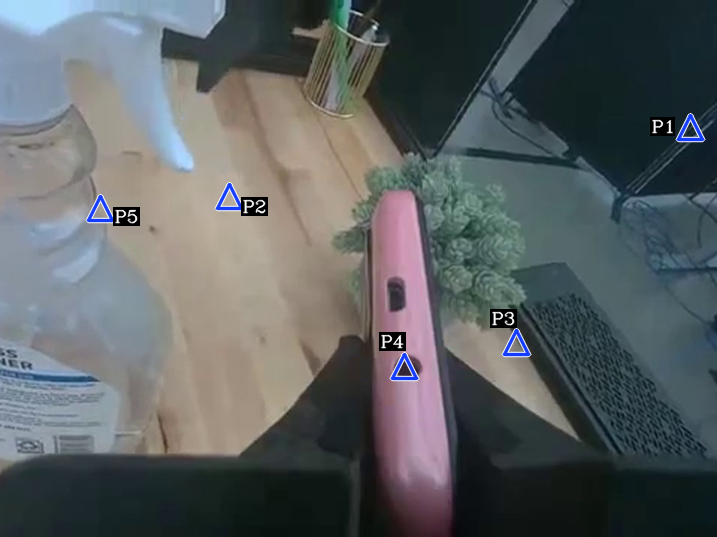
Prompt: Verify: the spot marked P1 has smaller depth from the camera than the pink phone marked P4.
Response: No.

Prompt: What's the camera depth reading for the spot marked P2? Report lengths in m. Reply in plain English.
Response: It's about 0.45 metres away.

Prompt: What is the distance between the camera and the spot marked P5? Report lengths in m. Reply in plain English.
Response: Close to 0.39 metres.

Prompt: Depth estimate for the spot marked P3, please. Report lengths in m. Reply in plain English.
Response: Somewhere near 0.48 metres.

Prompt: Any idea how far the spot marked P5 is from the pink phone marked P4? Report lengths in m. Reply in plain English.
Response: Around 0.39 metres, point to point.

